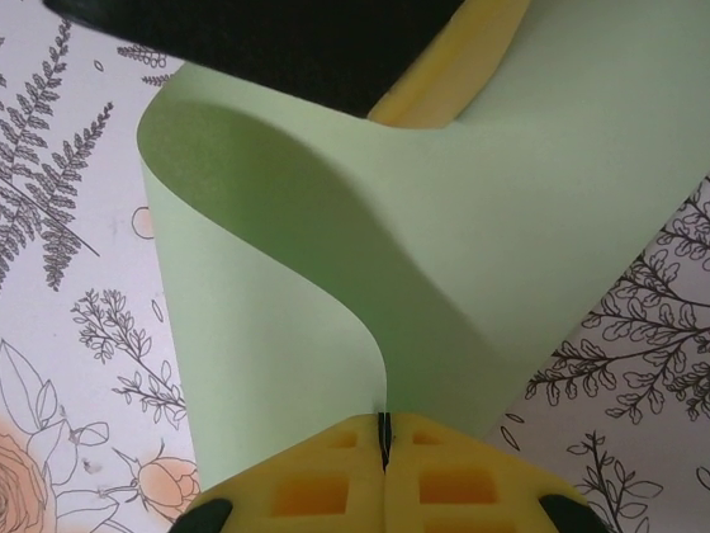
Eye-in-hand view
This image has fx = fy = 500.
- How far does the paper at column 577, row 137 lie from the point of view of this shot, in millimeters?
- Around 91mm.
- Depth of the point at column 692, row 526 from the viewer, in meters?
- 0.095m, roughly.
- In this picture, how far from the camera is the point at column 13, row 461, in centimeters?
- Maybe 13.8cm.
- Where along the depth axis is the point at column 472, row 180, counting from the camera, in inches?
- About 3.8in from the camera.
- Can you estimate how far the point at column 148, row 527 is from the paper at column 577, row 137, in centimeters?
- Straight line: 13.5cm.
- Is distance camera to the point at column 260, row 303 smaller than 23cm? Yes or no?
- yes
